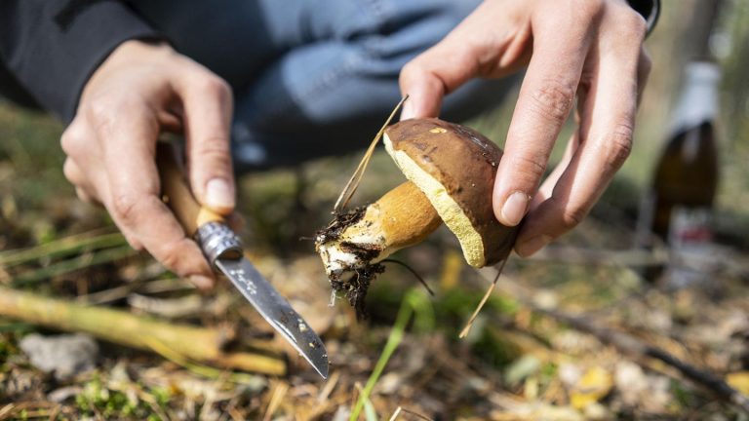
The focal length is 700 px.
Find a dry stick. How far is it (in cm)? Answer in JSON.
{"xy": [363, 165], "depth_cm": 31.0}
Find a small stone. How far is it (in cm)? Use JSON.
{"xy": [60, 354], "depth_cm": 34.1}
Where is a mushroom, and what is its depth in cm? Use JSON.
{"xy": [420, 206], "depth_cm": 29.2}
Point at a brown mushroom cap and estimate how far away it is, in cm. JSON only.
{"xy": [454, 182], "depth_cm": 26.6}
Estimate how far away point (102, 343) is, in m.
0.367
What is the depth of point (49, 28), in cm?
38.5
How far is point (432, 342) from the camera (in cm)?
42.9
